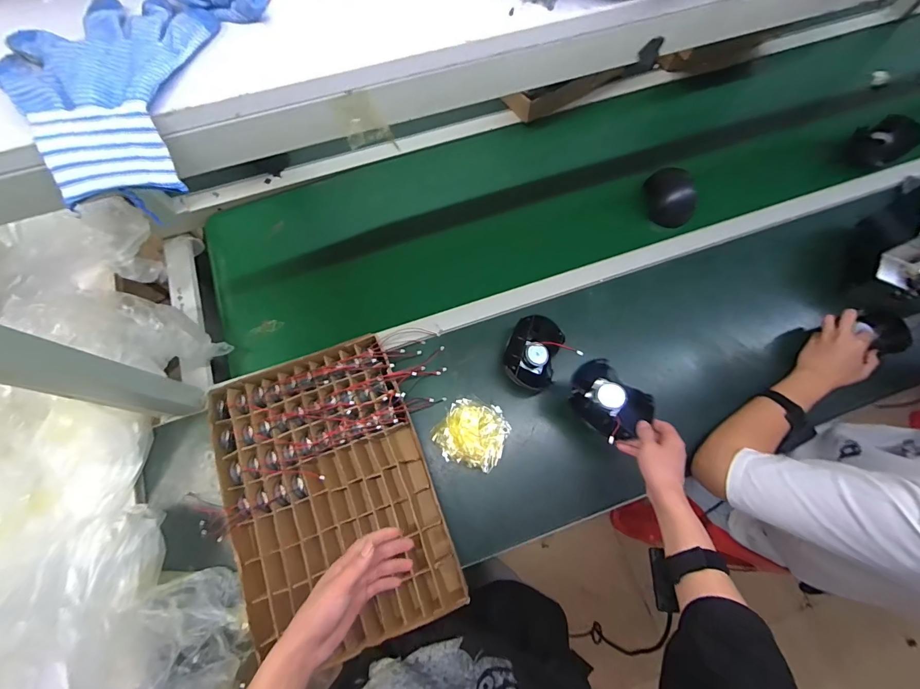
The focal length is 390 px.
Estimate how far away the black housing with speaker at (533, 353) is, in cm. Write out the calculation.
Opposite edges: (545, 316), (521, 388)
True size ≈ 13.8 cm
Size in the image = sqrt((545 - 521)^2 + (388 - 316)^2) = 76 px
Distance from the camera = focal length * true size / size in the image = 390 * 13.8 / 76 = 70.8 cm
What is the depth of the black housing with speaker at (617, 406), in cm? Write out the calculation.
Opposite edges: (583, 363), (649, 422)
True size ≈ 14.1 cm
Size in the image = sqrt((649 - 583)^2 + (422 - 363)^2) = 89 px
Distance from the camera = focal length * true size / size in the image = 390 * 14.1 / 89 = 61.8 cm
